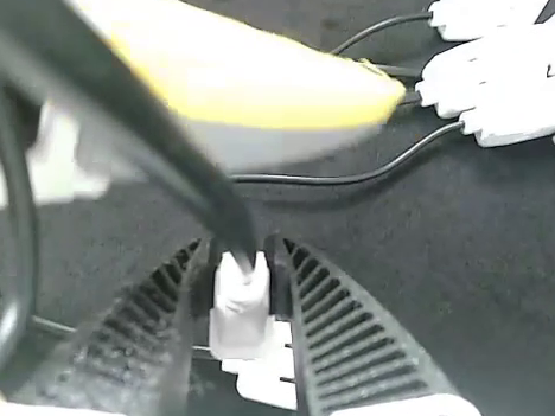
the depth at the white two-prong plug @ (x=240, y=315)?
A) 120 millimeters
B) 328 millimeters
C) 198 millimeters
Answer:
A) 120 millimeters
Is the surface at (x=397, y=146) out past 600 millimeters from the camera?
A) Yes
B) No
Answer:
B) No
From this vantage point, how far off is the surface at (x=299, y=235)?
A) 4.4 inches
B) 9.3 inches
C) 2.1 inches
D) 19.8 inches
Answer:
B) 9.3 inches
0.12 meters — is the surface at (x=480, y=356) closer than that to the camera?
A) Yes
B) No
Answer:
B) No
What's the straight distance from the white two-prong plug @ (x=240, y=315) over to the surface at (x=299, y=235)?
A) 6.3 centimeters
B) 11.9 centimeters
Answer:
B) 11.9 centimeters
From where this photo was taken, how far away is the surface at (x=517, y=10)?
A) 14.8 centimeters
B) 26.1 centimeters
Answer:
B) 26.1 centimeters
